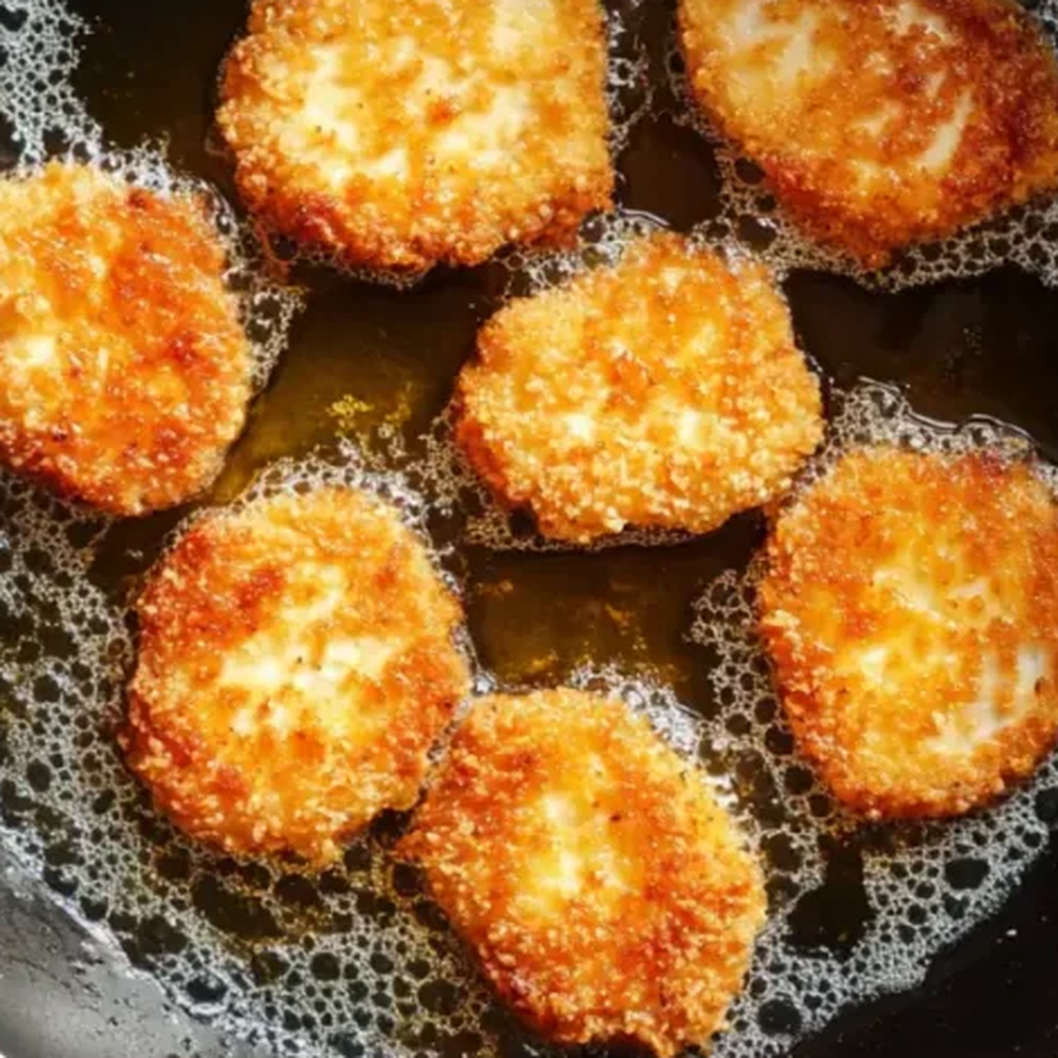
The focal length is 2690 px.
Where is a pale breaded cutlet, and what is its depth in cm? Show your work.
Position in the image: (424, 88)
Edge pixels: (239, 158), (604, 16)
Apparent size = √((604 - 239)² + (158 - 16)²) = 392 px
Actual size ≈ 6.7 cm
Depth = focal length · actual size / apparent size = 2690 · 6.7 / 392 = 46.0 cm
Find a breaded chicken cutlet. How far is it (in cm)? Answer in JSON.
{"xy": [872, 73], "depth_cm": 46.5}
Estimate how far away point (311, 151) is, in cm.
46.1
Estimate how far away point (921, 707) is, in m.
0.463
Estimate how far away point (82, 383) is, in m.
0.457
